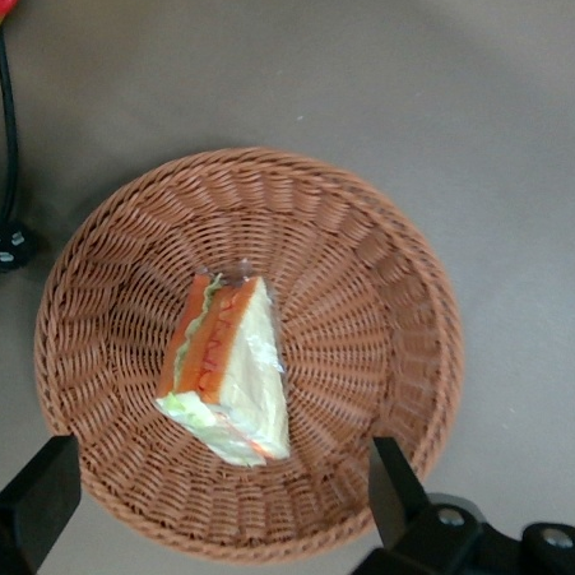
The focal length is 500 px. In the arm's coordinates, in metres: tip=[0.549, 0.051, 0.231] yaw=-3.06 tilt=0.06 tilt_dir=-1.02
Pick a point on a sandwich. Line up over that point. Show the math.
Sandwich: pixel (219, 388)
Spot straight below the gripper: (249, 346)
Error right in the image ≈ -0.014 m
Error up in the image ≈ -0.012 m
Image right, in the arm's axes = (cos(yaw), sin(yaw)) = (cos(-3.06), sin(-3.06)) = (-0.997, -0.082)
Image up, in the arm's axes = (-sin(yaw), cos(yaw)) = (0.082, -0.997)
Move = error right × image right + error up × image up = -0.014 × (-0.997, -0.082) + (-0.012) × (0.082, -0.997) = (0.013, 0.013) m
Target = tip + move = (0.549, 0.051) + (0.013, 0.013) = (0.562, 0.064) m
Length of the move = √(0.013² + 0.013²) = 0.018 m
Lined up to begin with (within 0.02 m)? 0.018 < 0.02, so yes
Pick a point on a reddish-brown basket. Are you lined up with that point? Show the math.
Reddish-brown basket: pixel (367, 307)
Spot straight below the gripper: (249, 346)
Error right in the image ≈ 0.084 m
Error up in the image ≈ 0.012 m
Image right, in the arm's axes = (cos(yaw), sin(yaw)) = (cos(-3.06), sin(-3.06)) = (-0.997, -0.082)
Image up, in the arm's axes = (-sin(yaw), cos(yaw)) = (0.082, -0.997)
Move = error right × image right + error up × image up = 0.084 × (-0.997, -0.082) + 0.012 × (0.082, -0.997) = (-0.083, -0.019) m
Target = tip + move = (0.549, 0.051) + (-0.083, -0.019) = (0.466, 0.032) m
Length of the move = √((-0.083)² + (-0.019)²) = 0.085 m
Lined up (within 0.02 m)? 0.085 ≥ 0.02, so no
